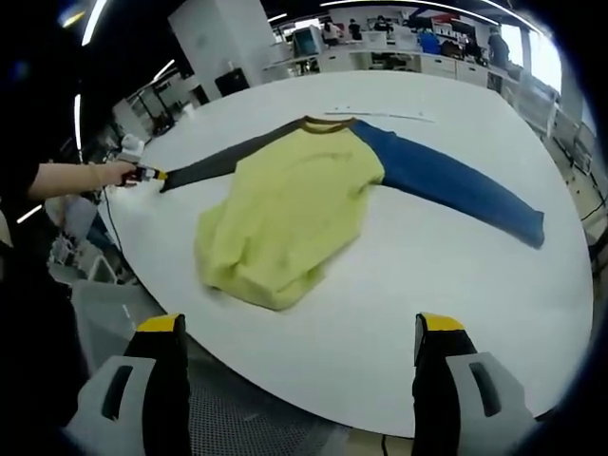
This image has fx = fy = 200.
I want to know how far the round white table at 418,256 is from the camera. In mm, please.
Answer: About 202 millimeters.
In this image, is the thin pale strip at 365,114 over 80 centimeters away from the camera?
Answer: Nope.
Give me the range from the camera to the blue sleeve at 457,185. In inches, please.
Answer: About 9.2 inches.
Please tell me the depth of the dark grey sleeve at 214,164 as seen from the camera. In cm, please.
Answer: About 47.1 centimeters.
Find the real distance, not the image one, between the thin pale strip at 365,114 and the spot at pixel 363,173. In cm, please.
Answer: About 25.2 centimeters.
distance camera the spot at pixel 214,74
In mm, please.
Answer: About 2182 millimeters.
